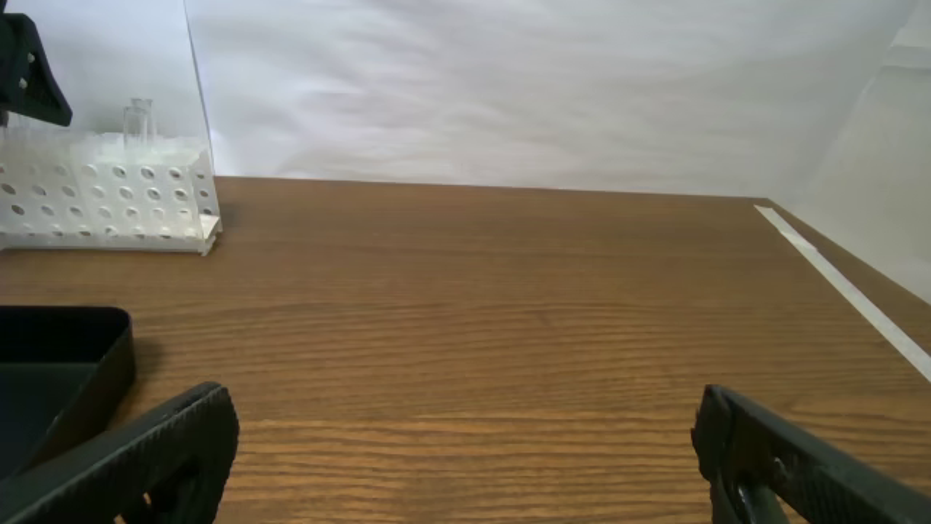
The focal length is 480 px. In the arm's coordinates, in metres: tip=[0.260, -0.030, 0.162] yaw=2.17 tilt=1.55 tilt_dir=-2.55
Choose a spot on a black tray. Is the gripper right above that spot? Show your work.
Black tray: at (66, 344)
Where the gripper would land: below the picture
Error right in the picture ≈ -0.254 m
Error up in the picture ≈ 0.170 m
Picture right, in the arm's axes = (cos(yaw), sin(yaw)) = (cos(2.17), sin(2.17)) = (-0.564, 0.826)
Picture up, in the arm's axes = (-sin(yaw), cos(yaw)) = (-0.826, -0.564)
Move = error right × picture right + error up × picture up = -0.254 × (-0.564, 0.826) + 0.170 × (-0.826, -0.564) = (0.003, -0.306) m
New position = tip + move = (0.260, -0.030) + (0.003, -0.306) = (0.263, -0.336) m
Length of the move = √(0.003² + (-0.306)²) = 0.306 m
Lined up (within 0.02 m)? 0.306 ≥ 0.02, so no
